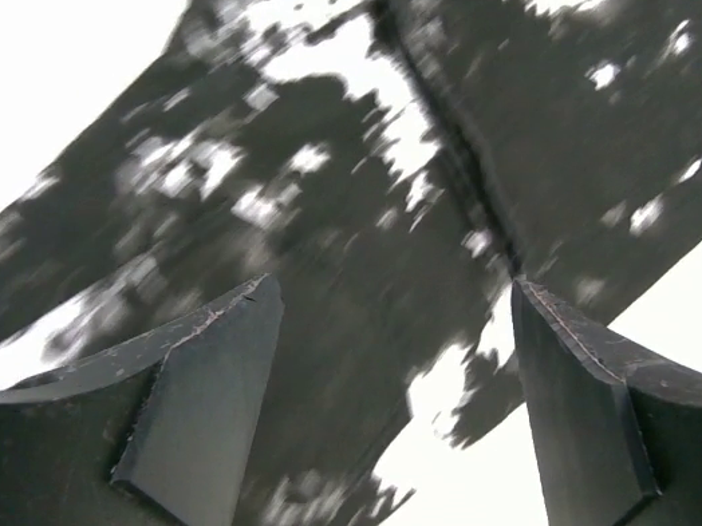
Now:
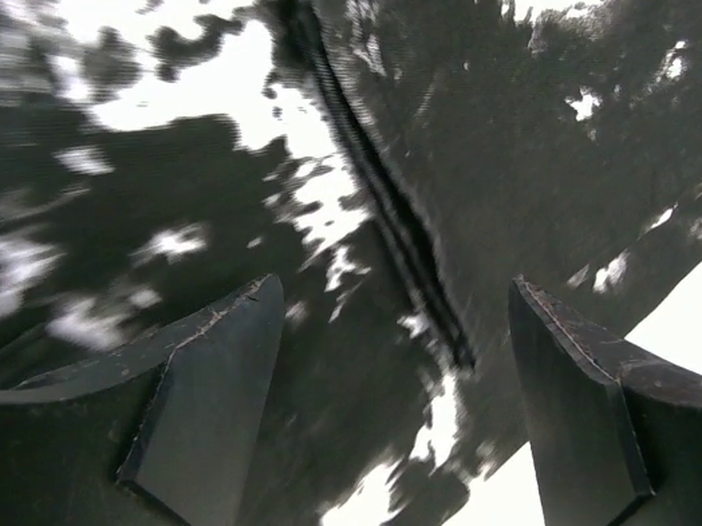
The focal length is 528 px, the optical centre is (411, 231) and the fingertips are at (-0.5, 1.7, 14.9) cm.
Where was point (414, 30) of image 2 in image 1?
[461, 18]
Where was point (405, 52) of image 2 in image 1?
[456, 33]
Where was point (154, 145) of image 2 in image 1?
[296, 92]
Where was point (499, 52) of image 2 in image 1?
[527, 36]
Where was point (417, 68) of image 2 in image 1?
[466, 44]
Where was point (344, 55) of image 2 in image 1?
[415, 33]
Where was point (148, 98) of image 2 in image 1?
[293, 62]
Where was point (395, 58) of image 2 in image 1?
[450, 36]
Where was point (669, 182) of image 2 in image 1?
[690, 138]
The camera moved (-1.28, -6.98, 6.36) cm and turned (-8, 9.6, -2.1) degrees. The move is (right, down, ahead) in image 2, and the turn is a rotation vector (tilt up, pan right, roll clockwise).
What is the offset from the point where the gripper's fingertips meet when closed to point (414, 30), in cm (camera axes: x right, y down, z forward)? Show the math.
Match in image 1: (461, 18)
Lens distortion: small
Without the rotation = (461, 18) rotated by (8, -9.6, 2.1) degrees = (382, -72)
Shift in y = -72 - 30 = -102 px
Pixels from centre = -72 - 231 = -303 px
Depth = (focal length · move down - pixels from centre · move ahead) / shift = (528 · (-6.98) - (-303) · 6.36) / (-102) = (-3685.44 - (-1927.08)) / (-102) = -1758.36 / (-102) = 17.2 cm
Right of the camera = (x - centre x) · depth / focal length = (414 - 411) · 17.2 / 528 = 0.1 cm
Down from the camera = (y - centre y) · depth / focal length = (30 - 231) · 17.2 / 528 = -6.5 cm
Offset = (right, down, depth) - fingertips = (0.1, -6.5, 17.2) - (-0.5, 1.7, 14.9) = (0.6, -8.2, 2.3) cm
Between the fingers? no
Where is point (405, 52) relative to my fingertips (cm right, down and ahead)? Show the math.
Match in image 1: (456, 33)
Lens distortion: small
Without the rotation = (456, 33) rotated by (8, -9.6, 2.1) degrees = (376, -56)
Shift in y = -56 - 52 = -108 px
Pixels from centre = -56 - 231 = -287 px
Depth = (focal length · move down - pixels from centre · move ahead) / shift = (528 · (-6.98) - (-287) · 6.36) / (-108) = (-3685.44 - (-1825.32)) / (-108) = -1860.12 / (-108) = 17.2 cm
Right of the camera = (x - centre x) · depth / focal length = (405 - 411) · 17.2 / 528 = -0.2 cm
Down from the camera = (y - centre y) · depth / focal length = (52 - 231) · 17.2 / 528 = -5.8 cm
Offset = (right, down, depth) - fingertips = (-0.2, -5.8, 17.2) - (-0.5, 1.7, 14.9) = (0.3, -7.5, 2.3) cm
Between the fingers? no
